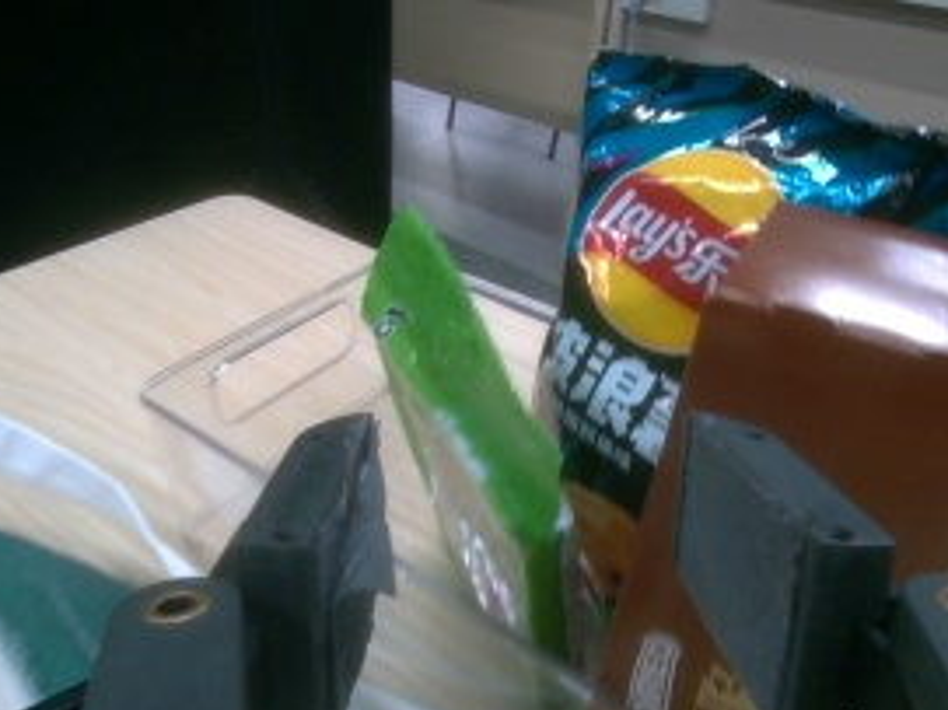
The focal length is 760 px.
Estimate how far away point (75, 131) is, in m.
1.191
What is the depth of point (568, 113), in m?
1.576
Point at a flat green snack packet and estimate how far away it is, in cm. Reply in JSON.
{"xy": [463, 428], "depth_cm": 18.7}
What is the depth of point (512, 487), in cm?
17.1
